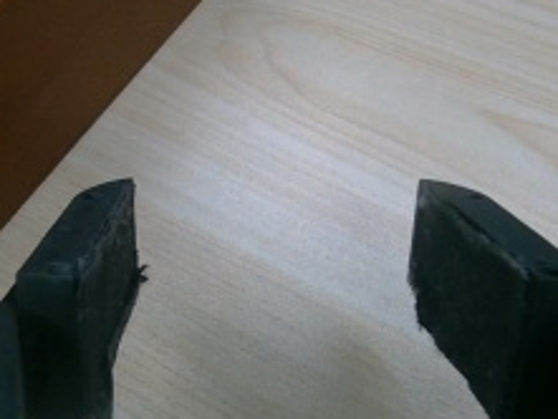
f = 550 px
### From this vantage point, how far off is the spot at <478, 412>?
~12.1 cm

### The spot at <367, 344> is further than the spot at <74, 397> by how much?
~5.5 cm

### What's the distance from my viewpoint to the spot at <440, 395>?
~12.2 cm

